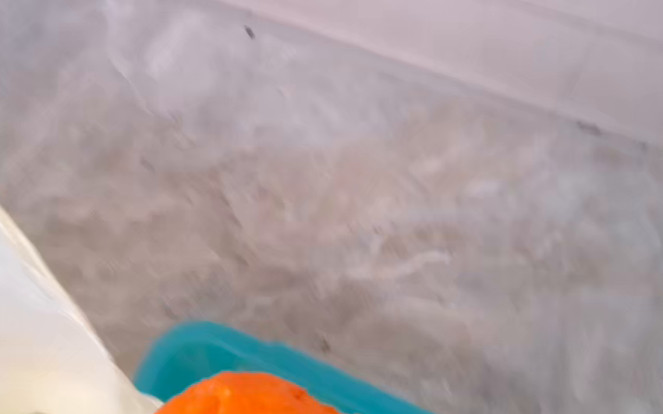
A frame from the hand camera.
Prompt: What depth does the camera see the surface at (654, 279) at? Tell me briefly.
Response: The camera is 43.7 cm from the surface at (654, 279).

Prompt: Estimate the true distance between the surface at (420, 53) and the surface at (637, 262). Tell me briefly.
Response: Around 25.1 cm.

Prompt: Tell which is farther away: the surface at (637, 262) or the surface at (420, 53). Tell me briefly.
Response: It would be the surface at (420, 53).

Prompt: how far is it the surface at (438, 15) to the surface at (175, 21)
Tell me briefly.
Response: ~26.8 cm

Prompt: Tell me the distance between the camera and the surface at (438, 15). Tell me briefly.
Response: That's 50.2 cm.

